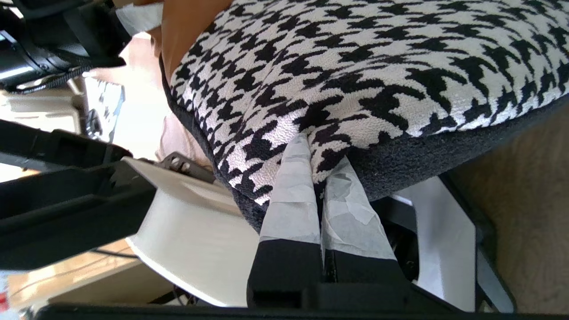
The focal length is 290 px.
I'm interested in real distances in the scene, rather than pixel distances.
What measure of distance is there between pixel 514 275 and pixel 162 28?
29.91 inches

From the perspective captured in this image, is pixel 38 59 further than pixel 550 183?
No

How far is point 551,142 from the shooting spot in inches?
20.38

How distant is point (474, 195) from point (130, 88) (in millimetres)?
1914

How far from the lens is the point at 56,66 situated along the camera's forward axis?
32.3 centimetres

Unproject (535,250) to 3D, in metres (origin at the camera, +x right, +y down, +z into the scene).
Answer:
(0.486, 0.173, 0.548)

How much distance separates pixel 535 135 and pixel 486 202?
157 millimetres

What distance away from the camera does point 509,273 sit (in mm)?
581

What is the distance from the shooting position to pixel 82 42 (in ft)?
0.989

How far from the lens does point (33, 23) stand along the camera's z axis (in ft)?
0.979

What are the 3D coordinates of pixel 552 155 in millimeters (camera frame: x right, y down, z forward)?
(491, -9, 518)

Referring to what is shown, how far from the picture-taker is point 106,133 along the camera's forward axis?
6.808ft

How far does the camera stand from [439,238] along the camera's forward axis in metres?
0.523

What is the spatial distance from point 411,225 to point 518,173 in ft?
0.783

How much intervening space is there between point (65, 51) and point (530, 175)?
2.503ft

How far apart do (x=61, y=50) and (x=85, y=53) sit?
2.7 centimetres

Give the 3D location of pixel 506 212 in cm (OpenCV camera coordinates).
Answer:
(45.1, 10.5, 57.5)

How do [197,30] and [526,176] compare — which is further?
[526,176]

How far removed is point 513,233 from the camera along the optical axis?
56.9cm

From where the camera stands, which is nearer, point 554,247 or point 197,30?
point 197,30

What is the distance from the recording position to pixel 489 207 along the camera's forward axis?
597 mm
